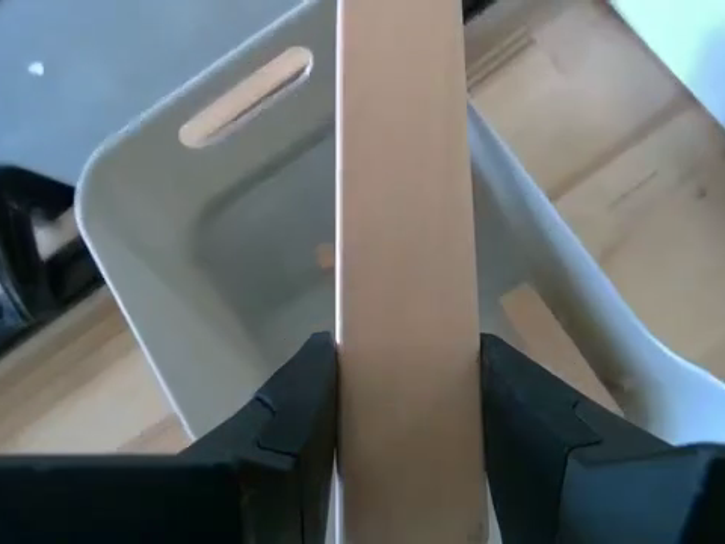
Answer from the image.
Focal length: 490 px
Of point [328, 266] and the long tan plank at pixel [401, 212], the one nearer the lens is the long tan plank at pixel [401, 212].
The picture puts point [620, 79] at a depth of 22 cm.
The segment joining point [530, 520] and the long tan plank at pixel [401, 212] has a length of 6 cm.
